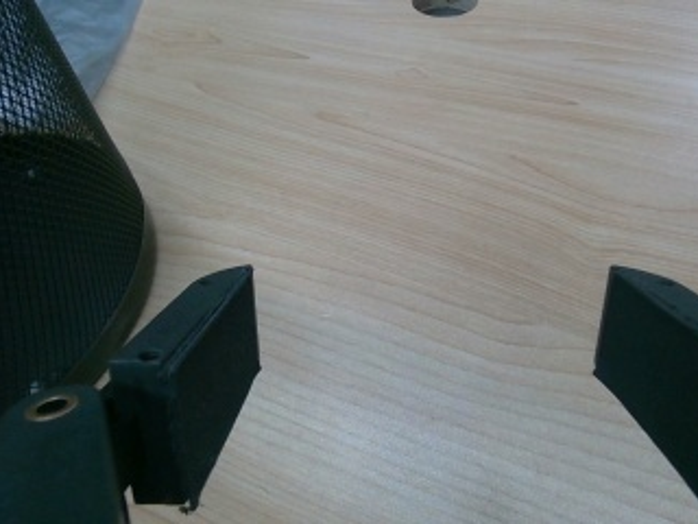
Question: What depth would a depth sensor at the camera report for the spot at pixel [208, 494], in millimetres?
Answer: Close to 172 mm.

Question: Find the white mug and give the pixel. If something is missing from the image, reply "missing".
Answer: missing

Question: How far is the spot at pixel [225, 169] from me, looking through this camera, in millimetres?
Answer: I'd say 269 mm.

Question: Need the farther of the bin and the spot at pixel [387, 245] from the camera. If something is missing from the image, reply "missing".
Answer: The spot at pixel [387, 245] is farther.

